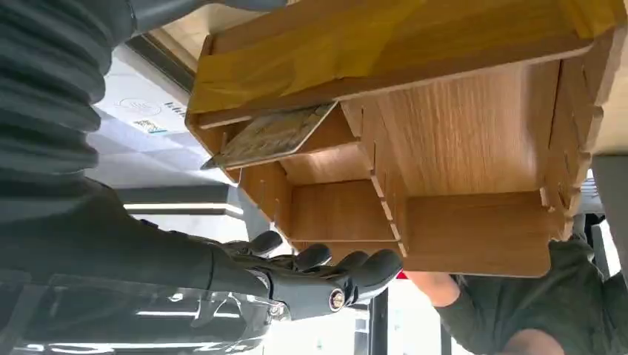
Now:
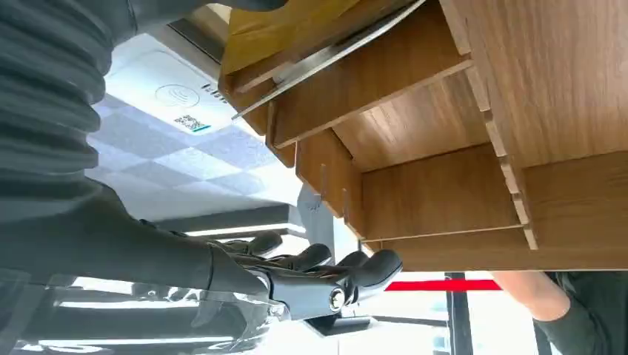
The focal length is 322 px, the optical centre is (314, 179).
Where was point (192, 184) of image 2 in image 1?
[126, 154]
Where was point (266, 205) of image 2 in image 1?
[205, 184]
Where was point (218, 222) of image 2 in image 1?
[151, 196]
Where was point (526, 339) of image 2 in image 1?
[433, 322]
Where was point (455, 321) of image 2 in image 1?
[375, 304]
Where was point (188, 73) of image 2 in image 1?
[154, 92]
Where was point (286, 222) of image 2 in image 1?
[224, 202]
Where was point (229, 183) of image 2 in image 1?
[168, 158]
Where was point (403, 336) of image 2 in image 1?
[328, 318]
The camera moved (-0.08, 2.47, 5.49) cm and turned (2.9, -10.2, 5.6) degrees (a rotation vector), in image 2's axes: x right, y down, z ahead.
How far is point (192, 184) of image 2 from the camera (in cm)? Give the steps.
In image 1: (126, 154)
Lens distortion: small
Without the rotation = (126, 154) rotated by (-2.9, 10.2, -5.6) degrees = (196, 186)
Shift in x = 196 − 192 = 4 px, too small to triangulate
Depth ≈ 281.9 cm
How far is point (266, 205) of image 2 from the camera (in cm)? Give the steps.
In image 1: (205, 184)
Lens distortion: small
Without the rotation = (205, 184) rotated by (-2.9, 10.2, -5.6) degrees = (267, 207)
Shift in y = 207 − 205 = 2 px, too small to triangulate
Depth ≈ 343.0 cm
